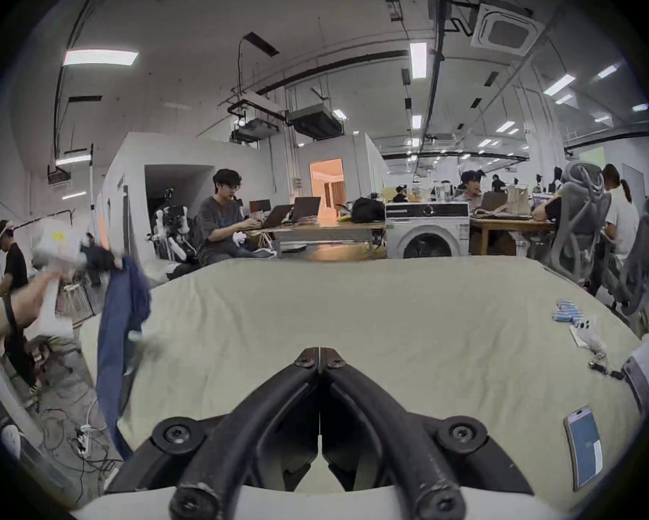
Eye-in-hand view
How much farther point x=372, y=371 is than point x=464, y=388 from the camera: 0.09 m.
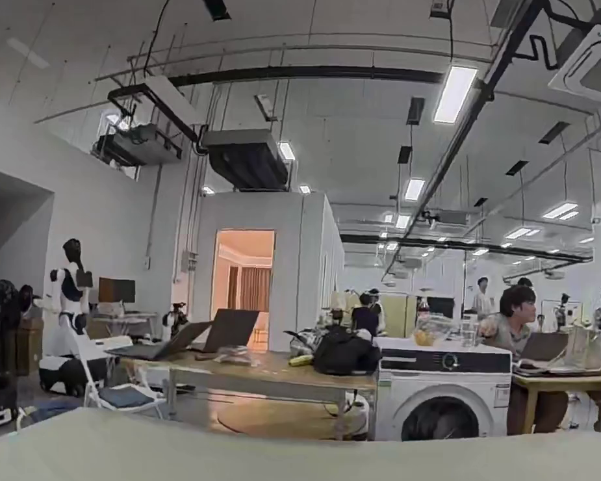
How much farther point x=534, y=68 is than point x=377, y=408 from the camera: 3.62 m.
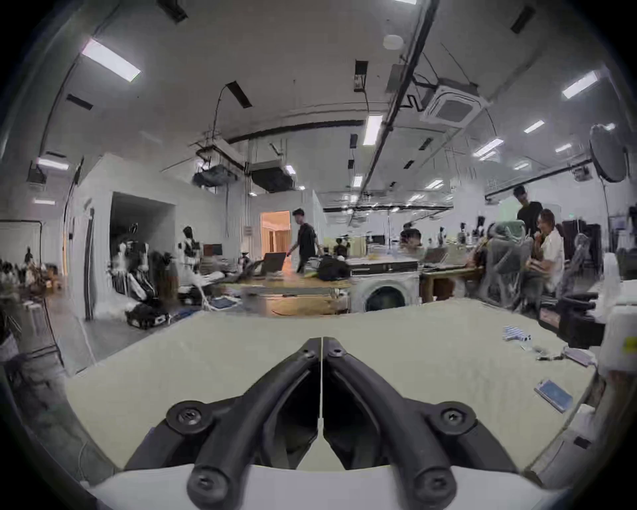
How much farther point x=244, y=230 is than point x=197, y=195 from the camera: 1.45 m.
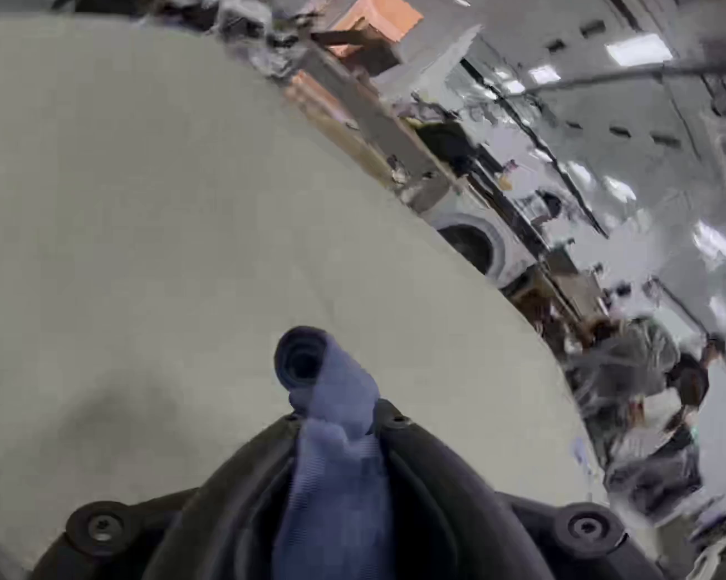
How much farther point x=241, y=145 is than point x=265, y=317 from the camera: 0.17 m.
